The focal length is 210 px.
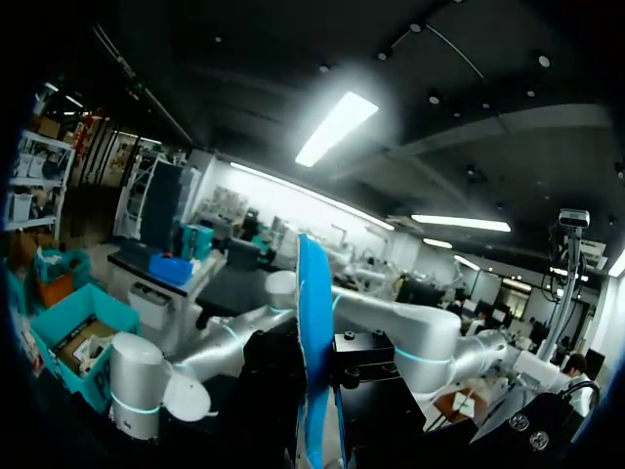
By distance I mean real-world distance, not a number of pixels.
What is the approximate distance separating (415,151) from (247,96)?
3230 mm

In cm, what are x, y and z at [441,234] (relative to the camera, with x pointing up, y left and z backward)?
(23.2, -402.0, -609.0)

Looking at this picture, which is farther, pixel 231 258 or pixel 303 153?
pixel 303 153

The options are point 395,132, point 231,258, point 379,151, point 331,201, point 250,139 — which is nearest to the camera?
point 231,258

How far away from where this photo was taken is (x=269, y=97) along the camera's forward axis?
3.027m

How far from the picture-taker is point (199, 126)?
413.7 cm

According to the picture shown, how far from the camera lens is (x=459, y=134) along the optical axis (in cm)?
173.3

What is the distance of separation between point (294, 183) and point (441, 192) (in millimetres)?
4288

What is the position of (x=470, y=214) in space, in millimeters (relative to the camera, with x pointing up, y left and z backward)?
(673, -3635, -4082)

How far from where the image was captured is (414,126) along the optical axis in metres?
2.392

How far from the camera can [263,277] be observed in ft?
6.872

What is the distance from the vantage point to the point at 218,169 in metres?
6.081

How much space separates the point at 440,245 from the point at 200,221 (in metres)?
8.137

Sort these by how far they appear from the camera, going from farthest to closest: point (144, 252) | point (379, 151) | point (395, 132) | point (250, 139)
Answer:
point (250, 139) > point (379, 151) > point (395, 132) > point (144, 252)

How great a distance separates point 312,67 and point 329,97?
1.990 feet

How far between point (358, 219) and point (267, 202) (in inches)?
121.47

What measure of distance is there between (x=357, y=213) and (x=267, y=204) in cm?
300.9

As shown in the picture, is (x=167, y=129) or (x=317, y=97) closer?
(x=317, y=97)

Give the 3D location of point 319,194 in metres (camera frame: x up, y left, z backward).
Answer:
(1.511, 0.061, -6.539)

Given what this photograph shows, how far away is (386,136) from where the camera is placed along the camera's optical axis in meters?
3.023

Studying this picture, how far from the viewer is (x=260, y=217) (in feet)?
21.206

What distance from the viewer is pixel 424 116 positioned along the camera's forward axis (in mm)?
2171

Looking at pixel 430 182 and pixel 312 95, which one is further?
pixel 430 182
